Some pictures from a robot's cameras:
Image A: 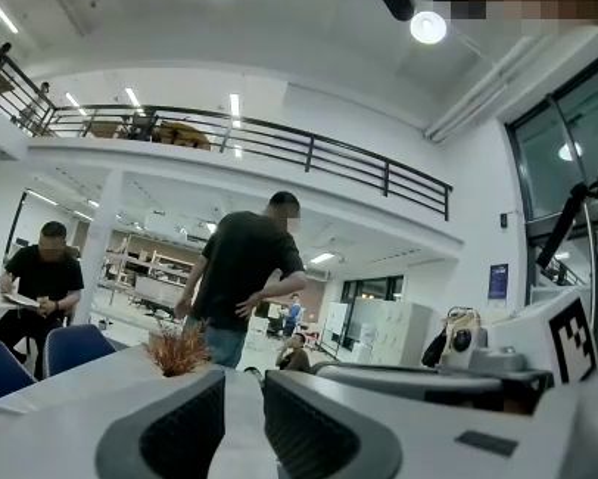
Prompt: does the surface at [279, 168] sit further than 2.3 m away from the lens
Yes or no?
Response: Yes

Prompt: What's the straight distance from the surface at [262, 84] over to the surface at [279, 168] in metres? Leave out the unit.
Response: 2.20

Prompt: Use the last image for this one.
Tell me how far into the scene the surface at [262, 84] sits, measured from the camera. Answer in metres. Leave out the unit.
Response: 3.78

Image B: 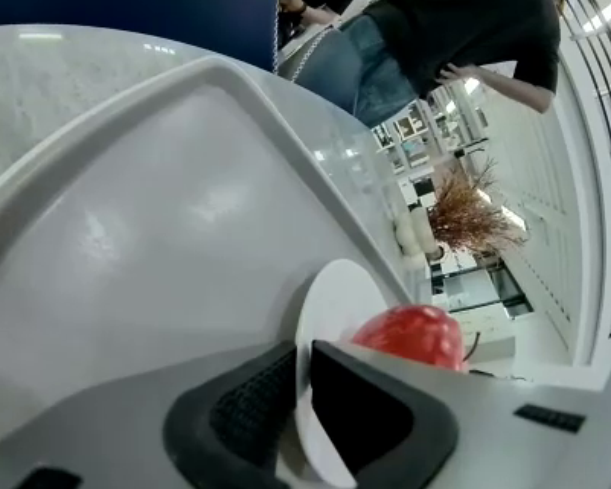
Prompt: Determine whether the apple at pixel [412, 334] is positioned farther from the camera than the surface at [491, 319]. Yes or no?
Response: No

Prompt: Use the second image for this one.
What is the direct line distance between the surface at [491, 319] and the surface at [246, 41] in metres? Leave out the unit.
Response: 4.52

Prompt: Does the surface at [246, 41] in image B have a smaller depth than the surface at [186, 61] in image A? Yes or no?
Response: Yes

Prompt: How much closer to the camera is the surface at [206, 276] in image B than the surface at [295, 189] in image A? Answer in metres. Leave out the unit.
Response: 2.86

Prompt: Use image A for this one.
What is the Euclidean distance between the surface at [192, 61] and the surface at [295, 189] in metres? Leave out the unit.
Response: 3.10

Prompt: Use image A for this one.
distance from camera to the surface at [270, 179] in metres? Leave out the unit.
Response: 2.86

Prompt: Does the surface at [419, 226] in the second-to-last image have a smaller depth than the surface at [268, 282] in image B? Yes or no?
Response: No

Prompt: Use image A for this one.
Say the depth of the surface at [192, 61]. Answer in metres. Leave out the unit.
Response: 3.16

